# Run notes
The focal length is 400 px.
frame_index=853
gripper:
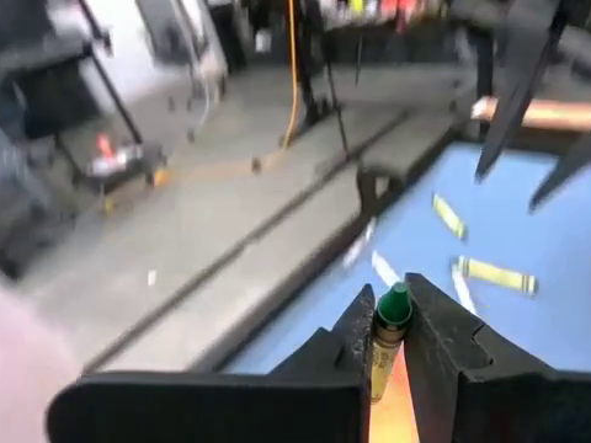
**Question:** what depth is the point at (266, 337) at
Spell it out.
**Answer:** sixteen inches

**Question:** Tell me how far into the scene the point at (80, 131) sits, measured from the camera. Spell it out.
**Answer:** one hundred thirty-four inches

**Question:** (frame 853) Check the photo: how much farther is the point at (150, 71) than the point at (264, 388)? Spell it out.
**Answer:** one hundred eighty-six inches

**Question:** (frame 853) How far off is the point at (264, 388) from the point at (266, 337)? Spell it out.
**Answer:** fifteen inches

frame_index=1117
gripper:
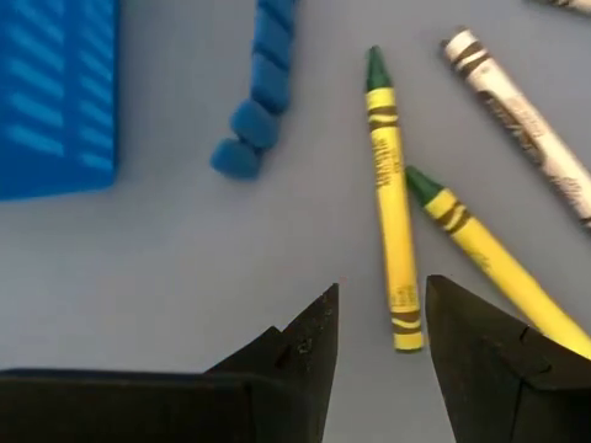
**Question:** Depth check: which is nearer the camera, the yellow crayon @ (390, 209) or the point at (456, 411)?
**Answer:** the point at (456, 411)

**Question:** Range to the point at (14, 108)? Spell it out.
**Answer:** three inches

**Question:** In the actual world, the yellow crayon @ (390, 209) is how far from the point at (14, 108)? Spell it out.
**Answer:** four inches

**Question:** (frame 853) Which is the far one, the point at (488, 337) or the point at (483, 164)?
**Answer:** the point at (483, 164)

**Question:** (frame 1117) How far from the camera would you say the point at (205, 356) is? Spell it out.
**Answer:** five inches

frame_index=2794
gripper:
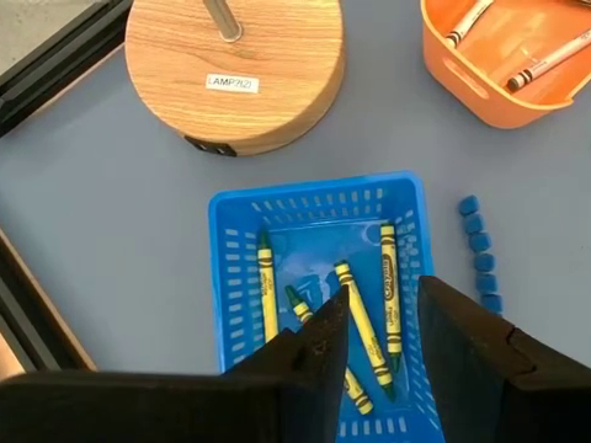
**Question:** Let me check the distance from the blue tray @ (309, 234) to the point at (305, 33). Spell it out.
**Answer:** five inches

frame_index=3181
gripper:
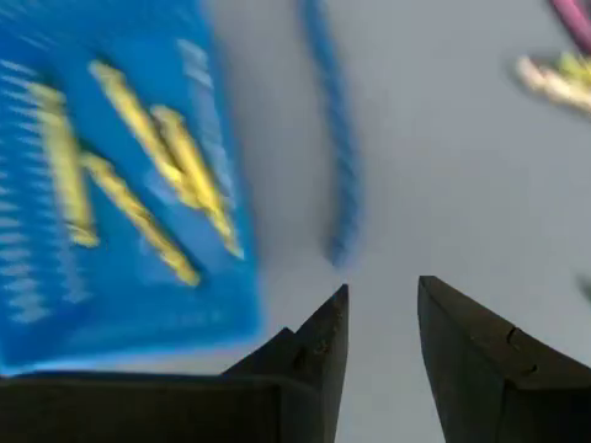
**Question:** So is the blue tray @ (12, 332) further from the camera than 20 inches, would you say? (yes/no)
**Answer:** no

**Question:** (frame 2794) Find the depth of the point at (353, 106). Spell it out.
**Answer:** eleven inches

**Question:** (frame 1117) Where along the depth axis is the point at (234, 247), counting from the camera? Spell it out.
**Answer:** five inches

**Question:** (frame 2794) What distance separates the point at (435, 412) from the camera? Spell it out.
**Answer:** eight inches

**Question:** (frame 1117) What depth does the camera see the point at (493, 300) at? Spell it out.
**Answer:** five inches

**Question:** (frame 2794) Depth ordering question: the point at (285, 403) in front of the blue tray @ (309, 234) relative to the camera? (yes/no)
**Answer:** yes

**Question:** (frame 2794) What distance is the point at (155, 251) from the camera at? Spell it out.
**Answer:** eleven inches

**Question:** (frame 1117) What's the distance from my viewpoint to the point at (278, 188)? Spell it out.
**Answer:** five inches

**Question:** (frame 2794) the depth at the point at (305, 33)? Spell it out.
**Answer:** ten inches

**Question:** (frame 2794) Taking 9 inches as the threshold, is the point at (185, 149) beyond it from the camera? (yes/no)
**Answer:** yes

